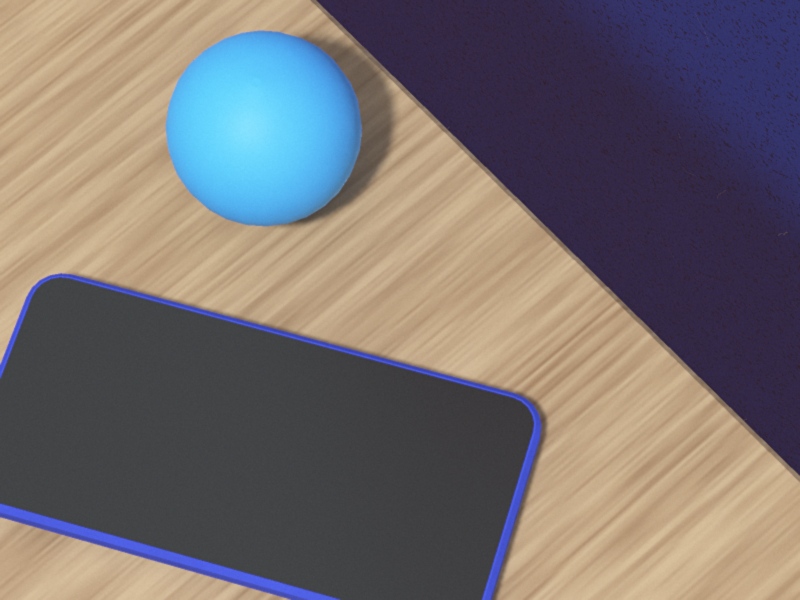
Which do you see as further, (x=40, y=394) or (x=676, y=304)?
(x=676, y=304)

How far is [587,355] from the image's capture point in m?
0.822

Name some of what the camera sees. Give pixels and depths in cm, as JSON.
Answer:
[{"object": "ball", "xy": [263, 128], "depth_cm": 79.5}]

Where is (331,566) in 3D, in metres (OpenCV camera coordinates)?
(-0.019, 0.074, 0.791)

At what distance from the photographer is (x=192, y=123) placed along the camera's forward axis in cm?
80.3

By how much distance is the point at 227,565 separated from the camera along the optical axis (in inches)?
31.17

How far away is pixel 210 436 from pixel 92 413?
0.035 metres

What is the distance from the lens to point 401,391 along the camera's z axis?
81.1cm

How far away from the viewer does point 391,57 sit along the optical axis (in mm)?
1689

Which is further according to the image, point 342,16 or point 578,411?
point 342,16

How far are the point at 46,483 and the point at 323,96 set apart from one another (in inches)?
5.31

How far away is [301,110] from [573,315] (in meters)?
0.102

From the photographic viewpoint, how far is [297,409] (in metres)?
0.810

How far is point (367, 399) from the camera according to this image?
2.658ft

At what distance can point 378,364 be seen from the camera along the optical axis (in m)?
0.814

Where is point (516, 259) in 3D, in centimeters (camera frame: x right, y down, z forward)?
(3.4, -1.2, 83.5)

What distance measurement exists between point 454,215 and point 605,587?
4.84 inches

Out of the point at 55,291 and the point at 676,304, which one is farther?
the point at 676,304
